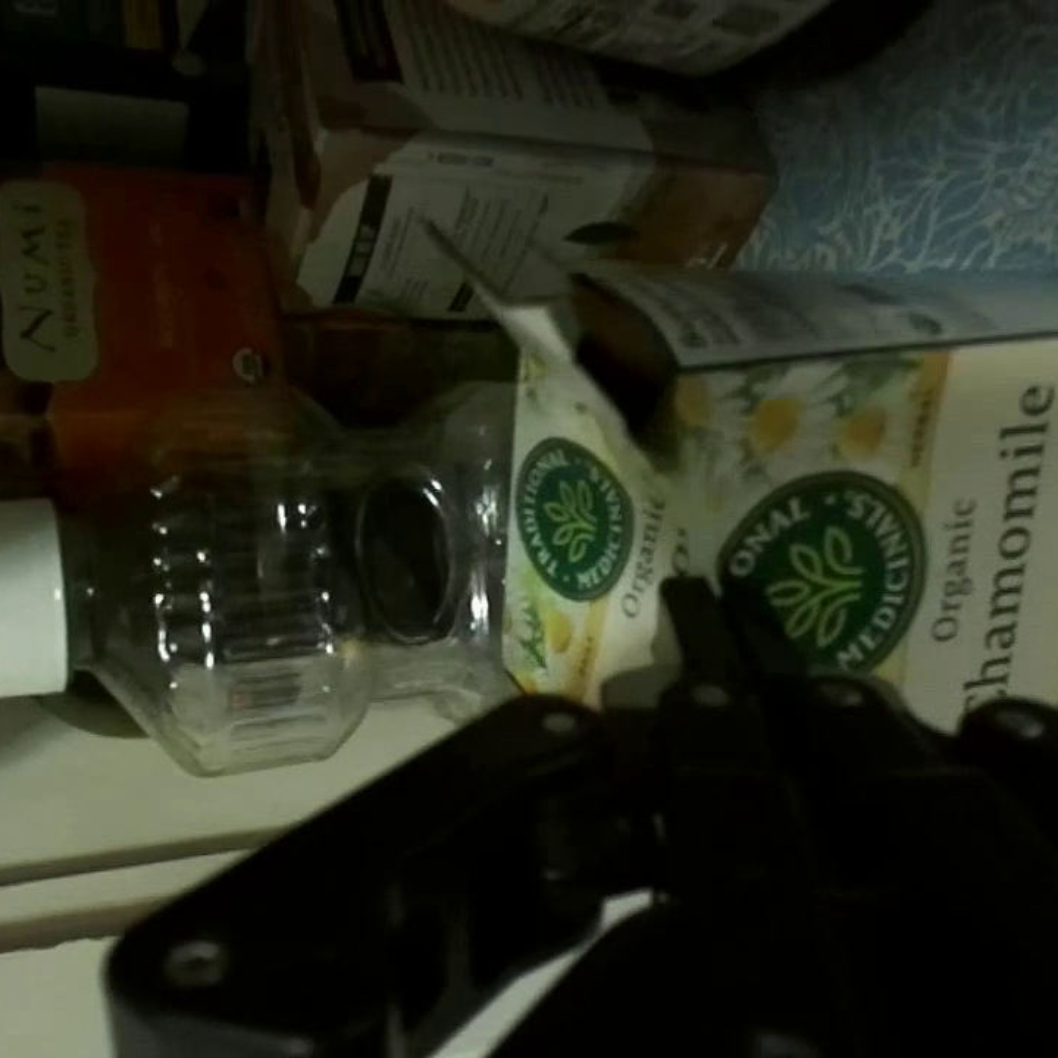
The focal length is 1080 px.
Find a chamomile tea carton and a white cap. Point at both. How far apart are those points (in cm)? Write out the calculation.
Chamomile tea carton: at (1032, 515), depth: about 18.4 cm
White cap: at (24, 597), depth: about 20.7 cm
Offset in the image plane: about 18.3 cm
Depth offset = 20.7 - 18.4 = 2.3 cm
Distance = sqrt(offset in the image plane^2 + depth offset^2) = sqrt(18.3^2 + 2.3^2) = 18.4 cm
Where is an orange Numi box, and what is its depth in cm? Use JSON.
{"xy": [0, 318], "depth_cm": 28.1}
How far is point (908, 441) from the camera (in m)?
0.17
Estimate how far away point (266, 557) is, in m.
0.22
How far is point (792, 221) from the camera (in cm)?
29.9
